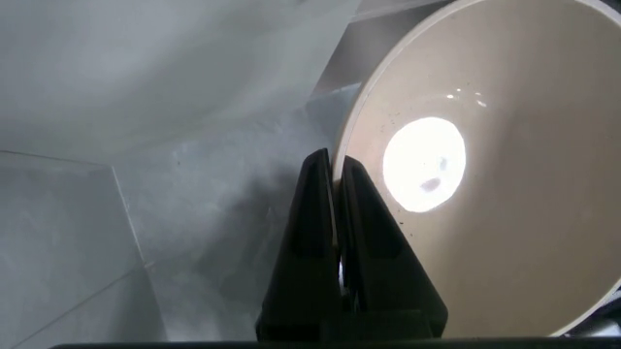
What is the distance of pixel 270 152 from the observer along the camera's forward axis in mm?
756

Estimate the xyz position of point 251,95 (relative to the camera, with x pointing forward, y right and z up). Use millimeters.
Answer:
(412, -76, 111)

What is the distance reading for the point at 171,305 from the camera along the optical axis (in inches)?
28.11

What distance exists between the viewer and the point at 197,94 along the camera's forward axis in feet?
1.109

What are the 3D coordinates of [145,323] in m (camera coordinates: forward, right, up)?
(0.641, -0.338, -0.295)

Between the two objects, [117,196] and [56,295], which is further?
[117,196]

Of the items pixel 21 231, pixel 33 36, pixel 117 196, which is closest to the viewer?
pixel 33 36

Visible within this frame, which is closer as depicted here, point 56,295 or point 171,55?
point 171,55

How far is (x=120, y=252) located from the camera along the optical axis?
0.642 meters

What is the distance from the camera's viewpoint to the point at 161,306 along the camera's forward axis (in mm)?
710

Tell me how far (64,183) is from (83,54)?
1.403 feet

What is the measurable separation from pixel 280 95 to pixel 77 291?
0.442 m

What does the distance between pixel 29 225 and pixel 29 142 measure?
0.197 m

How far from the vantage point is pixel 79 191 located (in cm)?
55.9

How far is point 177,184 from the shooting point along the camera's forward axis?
28.30 inches

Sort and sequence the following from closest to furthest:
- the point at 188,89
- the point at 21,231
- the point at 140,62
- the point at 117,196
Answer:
the point at 140,62
the point at 188,89
the point at 21,231
the point at 117,196

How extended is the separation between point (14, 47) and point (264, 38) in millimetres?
162

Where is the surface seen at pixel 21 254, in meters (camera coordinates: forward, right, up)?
(0.411, -0.381, -0.099)

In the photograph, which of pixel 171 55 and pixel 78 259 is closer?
pixel 171 55

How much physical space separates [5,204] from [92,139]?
164mm

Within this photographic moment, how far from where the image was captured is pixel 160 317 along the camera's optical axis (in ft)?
2.306

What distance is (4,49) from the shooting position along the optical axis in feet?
0.558

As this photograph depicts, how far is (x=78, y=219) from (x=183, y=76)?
0.424 metres
